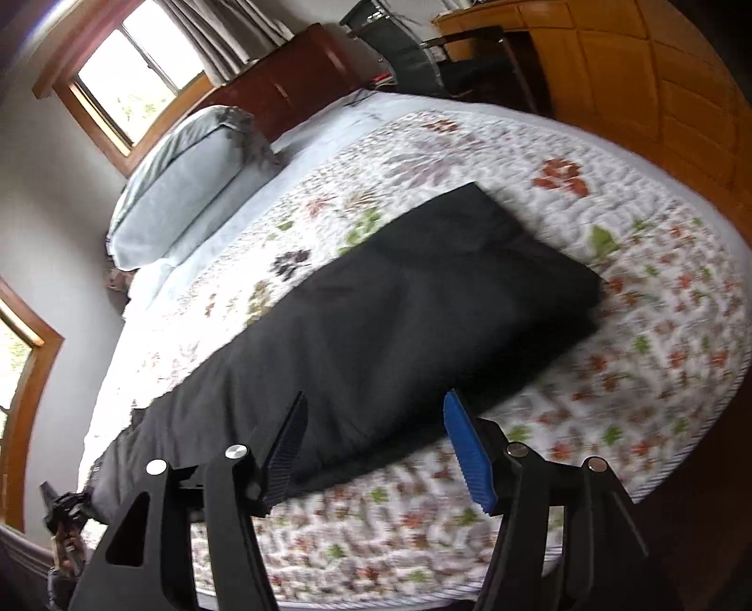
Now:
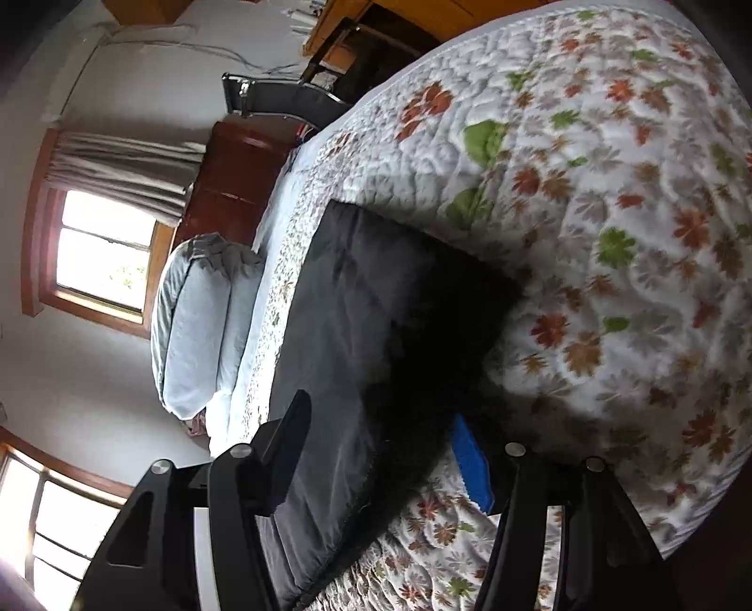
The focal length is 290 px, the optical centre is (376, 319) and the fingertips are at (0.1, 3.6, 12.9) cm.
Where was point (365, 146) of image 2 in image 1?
[487, 155]
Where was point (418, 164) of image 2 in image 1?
[549, 216]
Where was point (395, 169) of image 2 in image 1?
[524, 201]
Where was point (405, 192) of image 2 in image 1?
[530, 224]
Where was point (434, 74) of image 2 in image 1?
[575, 156]
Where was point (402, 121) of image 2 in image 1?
[540, 171]
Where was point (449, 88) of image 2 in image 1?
[587, 180]
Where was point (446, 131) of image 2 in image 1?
[578, 212]
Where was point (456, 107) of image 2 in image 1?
[592, 203]
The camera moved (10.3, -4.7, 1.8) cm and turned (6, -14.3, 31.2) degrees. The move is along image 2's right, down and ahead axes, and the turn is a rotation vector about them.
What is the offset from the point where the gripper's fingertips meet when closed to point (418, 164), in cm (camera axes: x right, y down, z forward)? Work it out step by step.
Same point in image 1: (549, 216)
Lens distortion: too large to triangulate
Depth ~ 16.0 cm
Right of the camera ~ 2.6 cm
Down from the camera ~ -9.6 cm
From the fingertips = (right, down, depth) - fingertips = (2.6, -9.6, 16.0) - (0.1, 3.6, 12.9) = (2.5, -13.2, 3.1) cm
Would closing now pinch that exact spot? no
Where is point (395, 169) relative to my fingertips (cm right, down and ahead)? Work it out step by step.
Same point in image 1: (524, 201)
Lens distortion: too large to triangulate
Depth ~ 18.6 cm
Right of the camera ~ 1.4 cm
Down from the camera ~ -10.6 cm
From the fingertips = (right, down, depth) - fingertips = (1.4, -10.6, 18.6) - (0.1, 3.6, 12.9) = (1.3, -14.2, 5.7) cm
Would closing now pinch that exact spot? no
